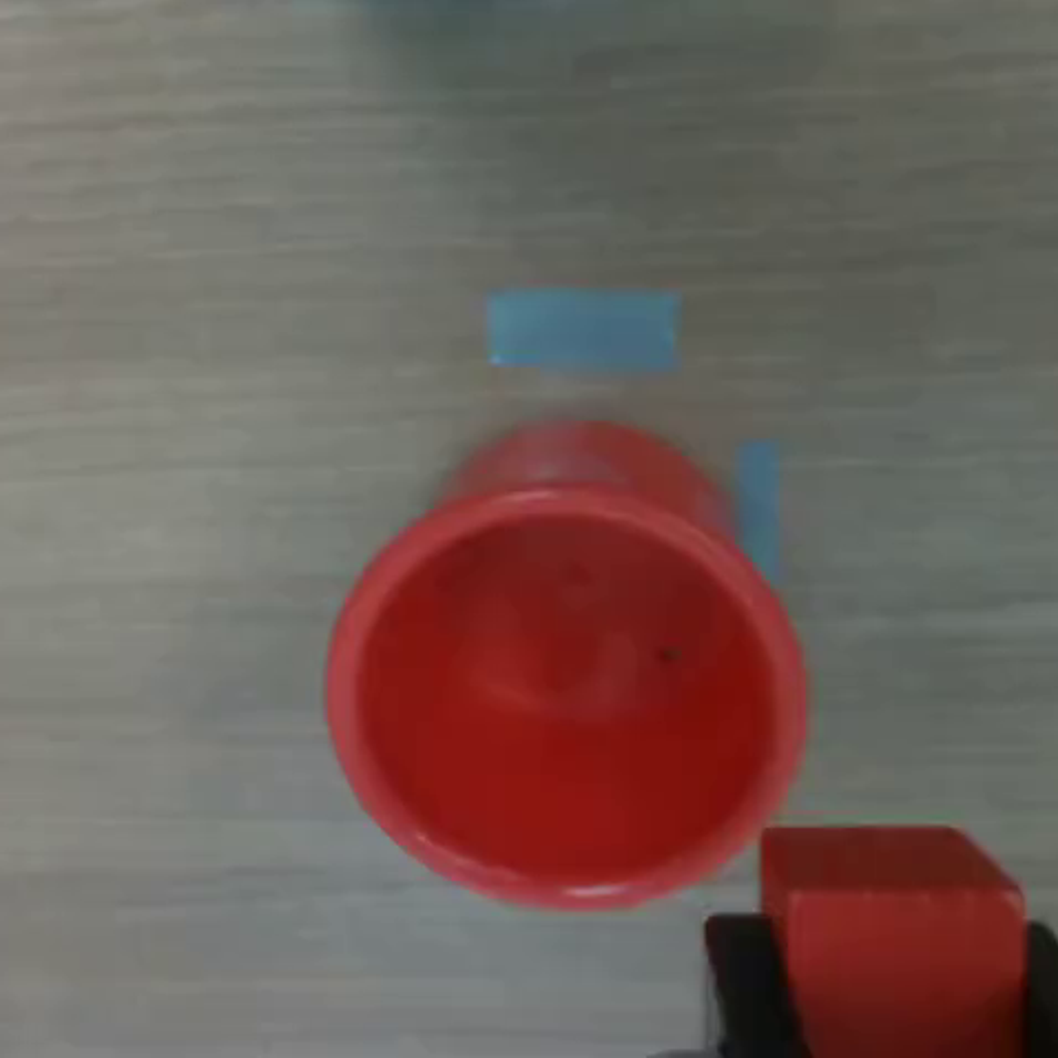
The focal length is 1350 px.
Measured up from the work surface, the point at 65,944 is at zero centimetres.
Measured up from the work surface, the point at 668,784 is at five centimetres.
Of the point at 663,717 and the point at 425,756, the point at 663,717 is lower.
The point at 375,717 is seven centimetres above the work surface.
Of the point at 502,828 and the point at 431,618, the point at 502,828 is higher.
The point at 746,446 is zero centimetres above the work surface.
